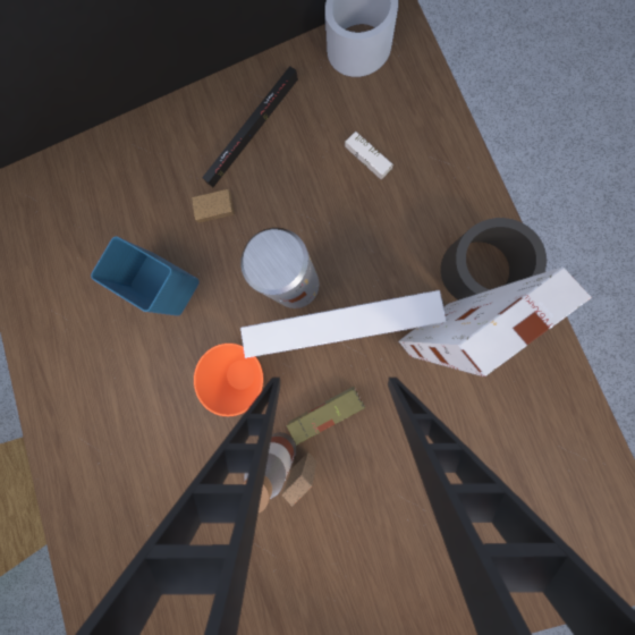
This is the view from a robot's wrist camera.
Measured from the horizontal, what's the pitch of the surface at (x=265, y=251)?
About 0°

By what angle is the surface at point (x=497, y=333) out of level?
About 0°

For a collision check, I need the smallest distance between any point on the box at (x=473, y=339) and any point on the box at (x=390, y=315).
About 4 mm

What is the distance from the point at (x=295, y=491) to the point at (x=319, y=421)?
About 79 mm

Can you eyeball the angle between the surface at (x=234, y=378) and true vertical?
About 89°

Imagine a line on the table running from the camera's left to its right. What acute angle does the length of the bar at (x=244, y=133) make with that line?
About 52°

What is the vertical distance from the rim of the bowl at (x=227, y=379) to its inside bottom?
About 40 mm

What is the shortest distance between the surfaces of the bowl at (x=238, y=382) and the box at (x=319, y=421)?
About 53 mm

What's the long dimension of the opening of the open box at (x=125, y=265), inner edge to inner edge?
About 92 mm

